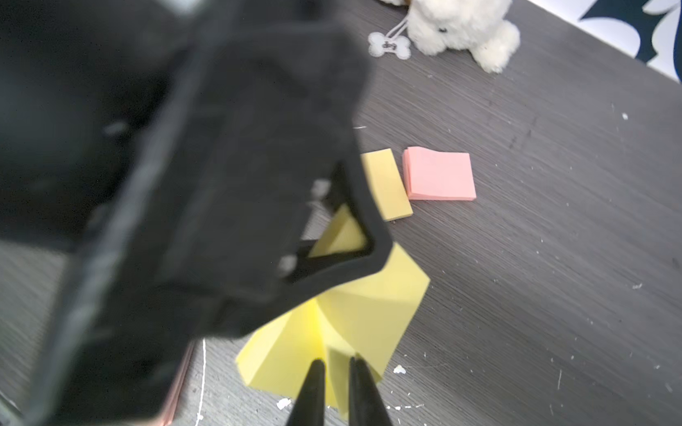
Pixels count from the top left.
point column 353, row 188 depth from viewpoint - 9.3 cm
range offset point column 593, row 335 behind point column 333, row 350 - 14.7 cm
point column 336, row 415 observed depth - 23.4 cm
